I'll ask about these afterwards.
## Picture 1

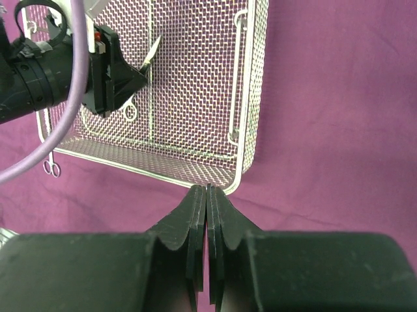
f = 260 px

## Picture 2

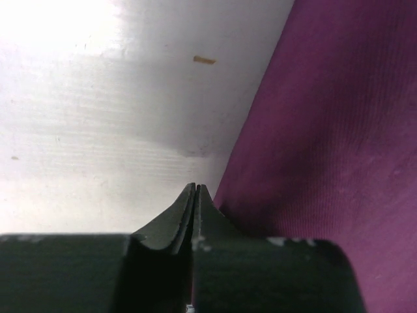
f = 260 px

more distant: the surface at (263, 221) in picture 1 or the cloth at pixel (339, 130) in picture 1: the surface at (263, 221) in picture 1
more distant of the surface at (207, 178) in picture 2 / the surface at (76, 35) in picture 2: the surface at (207, 178) in picture 2
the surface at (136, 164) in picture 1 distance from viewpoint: 34.9 cm
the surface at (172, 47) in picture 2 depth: 11.0 cm
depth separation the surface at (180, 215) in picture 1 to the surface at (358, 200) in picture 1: 18.3 cm
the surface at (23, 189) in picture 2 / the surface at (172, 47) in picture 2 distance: 13.7 cm
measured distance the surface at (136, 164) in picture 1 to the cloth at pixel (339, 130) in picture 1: 25.2 cm
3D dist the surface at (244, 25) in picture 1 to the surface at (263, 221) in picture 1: 23.3 cm
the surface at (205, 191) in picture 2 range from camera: 12.8 cm
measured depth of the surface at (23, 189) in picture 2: 16.5 cm
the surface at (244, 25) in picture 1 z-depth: 23.4 cm
